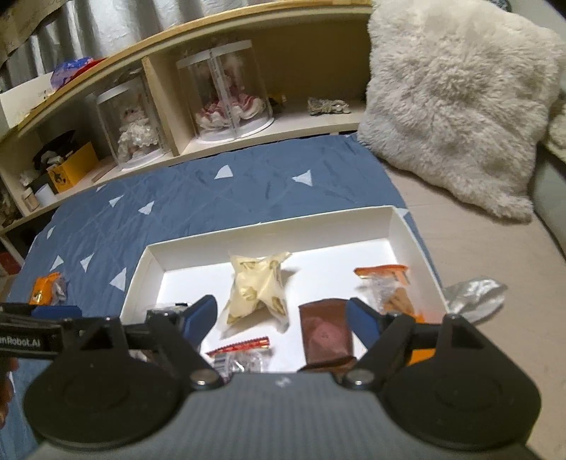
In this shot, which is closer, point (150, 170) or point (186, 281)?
point (186, 281)

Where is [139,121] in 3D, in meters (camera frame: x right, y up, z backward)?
(-0.354, 0.292, -0.528)

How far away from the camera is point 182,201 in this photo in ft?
1.433

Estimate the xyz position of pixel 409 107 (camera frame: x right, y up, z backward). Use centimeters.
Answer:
(19.7, 20.7, -33.7)

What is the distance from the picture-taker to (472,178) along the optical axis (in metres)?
0.314

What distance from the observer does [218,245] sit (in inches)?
12.54

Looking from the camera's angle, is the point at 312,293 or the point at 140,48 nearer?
the point at 312,293

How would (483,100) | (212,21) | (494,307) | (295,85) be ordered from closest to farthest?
(494,307)
(483,100)
(212,21)
(295,85)

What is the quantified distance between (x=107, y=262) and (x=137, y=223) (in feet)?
0.296

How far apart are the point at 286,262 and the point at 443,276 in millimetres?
199

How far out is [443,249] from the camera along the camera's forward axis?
0.307 metres

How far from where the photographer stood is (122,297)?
1.041ft

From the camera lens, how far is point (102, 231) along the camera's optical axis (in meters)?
0.415

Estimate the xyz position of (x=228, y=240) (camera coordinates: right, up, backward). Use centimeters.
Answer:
(-6.7, 0.0, -31.5)

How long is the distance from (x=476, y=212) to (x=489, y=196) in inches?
1.55

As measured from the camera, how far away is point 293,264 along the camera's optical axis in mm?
316

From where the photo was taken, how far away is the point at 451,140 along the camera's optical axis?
30.9cm

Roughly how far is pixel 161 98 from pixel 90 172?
0.448 m

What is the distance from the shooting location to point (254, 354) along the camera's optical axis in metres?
0.220

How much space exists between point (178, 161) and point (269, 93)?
0.336 meters

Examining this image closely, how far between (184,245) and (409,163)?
0.369 metres

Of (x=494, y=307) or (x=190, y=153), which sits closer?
(x=494, y=307)

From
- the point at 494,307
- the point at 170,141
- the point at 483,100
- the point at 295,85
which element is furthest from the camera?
the point at 295,85
